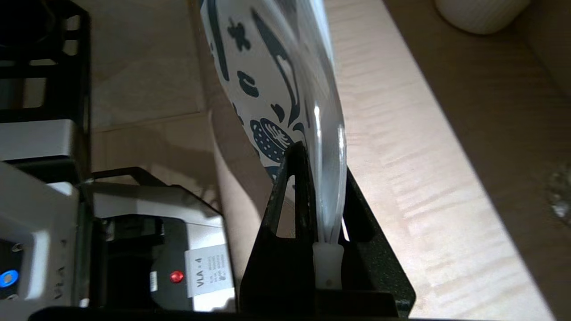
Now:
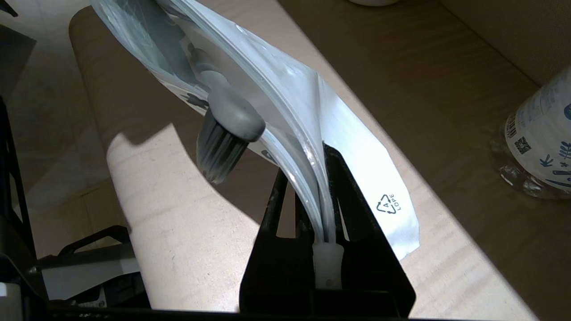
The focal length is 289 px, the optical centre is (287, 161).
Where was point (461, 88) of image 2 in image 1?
[531, 125]
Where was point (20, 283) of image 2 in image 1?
[79, 189]
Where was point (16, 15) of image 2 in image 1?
out of view
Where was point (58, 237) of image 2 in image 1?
hidden
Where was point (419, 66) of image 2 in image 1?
[498, 96]
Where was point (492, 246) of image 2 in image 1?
[534, 262]
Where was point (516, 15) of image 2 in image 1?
out of view
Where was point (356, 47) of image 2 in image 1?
[447, 64]
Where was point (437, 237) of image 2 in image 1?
[489, 242]
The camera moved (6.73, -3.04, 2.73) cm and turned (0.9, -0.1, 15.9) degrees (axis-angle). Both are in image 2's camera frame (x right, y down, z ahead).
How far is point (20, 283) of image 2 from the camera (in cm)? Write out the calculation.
Match in image 1: (79, 189)
Lens distortion: small
With the camera's turn undone = (79, 189) rotated by (-0.9, 0.1, -15.9) degrees = (95, 249)
Shift in x = 95 - 20 = 75 px
Pixels from centre = 95 - 287 = -192 px
Depth = (focal length × move right - pixels from centre × move ahead) / shift = (289 × 6.73 - (-192) × 2.73) / 75 = (1944.97 - (-524.16)) / 75 = 2469.13 / 75 = 32.9 cm
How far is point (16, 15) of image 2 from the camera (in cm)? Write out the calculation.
Match in image 1: out of view, so can't triangulate
Depth by eye ≈ 145.1 cm
